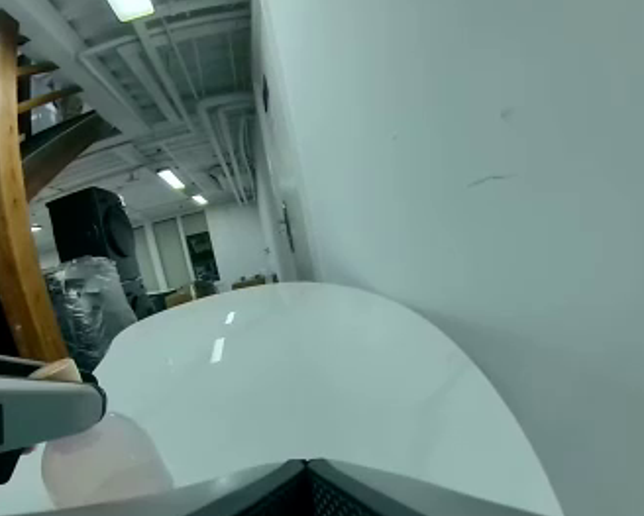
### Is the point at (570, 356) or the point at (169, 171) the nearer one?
the point at (570, 356)

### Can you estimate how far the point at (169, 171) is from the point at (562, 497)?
around 428.2 cm

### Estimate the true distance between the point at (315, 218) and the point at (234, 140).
around 270.7 cm

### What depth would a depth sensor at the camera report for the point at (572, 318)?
around 17.6 cm

